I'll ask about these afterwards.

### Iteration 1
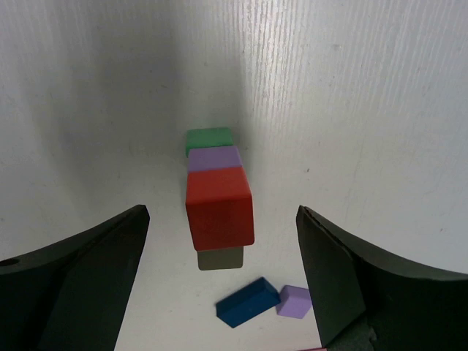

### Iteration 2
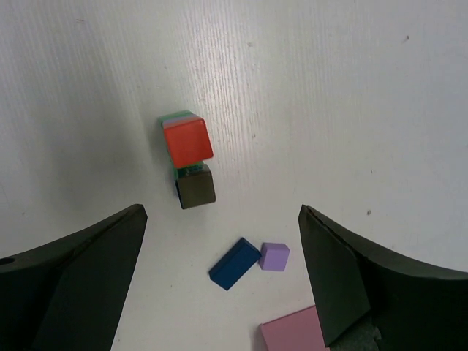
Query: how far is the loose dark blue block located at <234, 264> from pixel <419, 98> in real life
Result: about 293 mm
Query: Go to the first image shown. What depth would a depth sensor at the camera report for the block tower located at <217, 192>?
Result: about 131 mm
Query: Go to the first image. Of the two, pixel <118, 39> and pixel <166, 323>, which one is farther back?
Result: pixel <166, 323>
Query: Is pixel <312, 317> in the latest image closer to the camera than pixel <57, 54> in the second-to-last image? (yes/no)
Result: no
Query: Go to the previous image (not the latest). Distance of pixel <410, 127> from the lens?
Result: about 217 mm
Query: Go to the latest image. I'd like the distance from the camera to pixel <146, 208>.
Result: about 302 mm
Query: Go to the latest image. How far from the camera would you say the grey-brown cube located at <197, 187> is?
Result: about 246 mm
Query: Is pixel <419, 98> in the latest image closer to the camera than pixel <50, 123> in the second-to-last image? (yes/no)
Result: no
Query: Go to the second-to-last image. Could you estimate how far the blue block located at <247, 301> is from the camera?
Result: about 276 mm
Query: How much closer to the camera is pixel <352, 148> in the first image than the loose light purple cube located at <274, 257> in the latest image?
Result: 118 mm
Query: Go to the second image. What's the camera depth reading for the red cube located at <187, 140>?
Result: about 202 mm
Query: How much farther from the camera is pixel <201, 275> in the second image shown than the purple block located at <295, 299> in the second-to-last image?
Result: 58 mm
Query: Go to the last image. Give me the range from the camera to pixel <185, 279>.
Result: about 337 mm
